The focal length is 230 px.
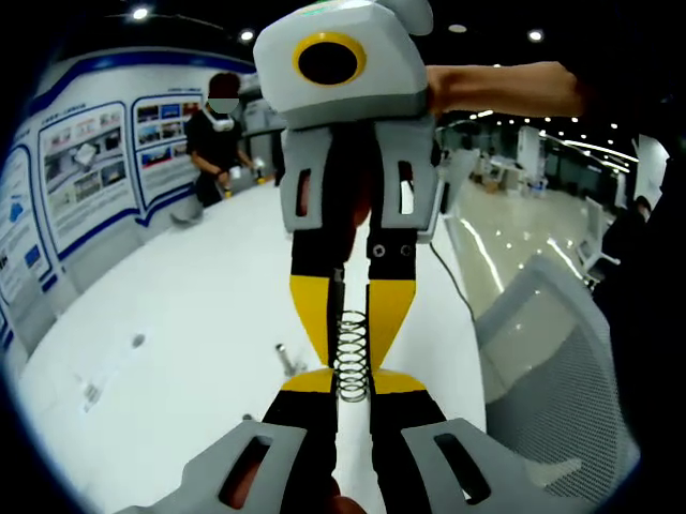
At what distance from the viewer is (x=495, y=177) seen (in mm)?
4296

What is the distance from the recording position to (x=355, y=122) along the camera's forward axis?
0.333 feet

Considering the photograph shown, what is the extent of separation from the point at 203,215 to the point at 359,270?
0.844m

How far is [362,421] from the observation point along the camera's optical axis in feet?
0.710

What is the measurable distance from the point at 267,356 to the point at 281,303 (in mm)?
119

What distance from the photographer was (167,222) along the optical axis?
1.753 meters

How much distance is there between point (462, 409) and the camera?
211 mm

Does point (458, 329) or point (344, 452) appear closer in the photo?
point (344, 452)

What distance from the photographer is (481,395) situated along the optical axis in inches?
8.70

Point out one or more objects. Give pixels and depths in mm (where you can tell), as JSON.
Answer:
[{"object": "spring", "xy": [351, 359]}, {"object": "pin", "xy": [285, 359], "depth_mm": 257}]

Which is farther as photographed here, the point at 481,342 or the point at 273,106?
the point at 481,342

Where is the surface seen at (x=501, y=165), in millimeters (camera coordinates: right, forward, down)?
(3757, 4233, -2364)

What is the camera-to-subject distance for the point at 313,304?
10.2 centimetres

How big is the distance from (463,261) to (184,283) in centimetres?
222.9

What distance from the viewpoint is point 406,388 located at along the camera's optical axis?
0.270 ft

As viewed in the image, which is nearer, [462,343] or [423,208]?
[423,208]

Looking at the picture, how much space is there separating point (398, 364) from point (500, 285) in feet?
6.344

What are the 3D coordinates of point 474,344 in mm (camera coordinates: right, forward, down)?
(198, 297, 127)
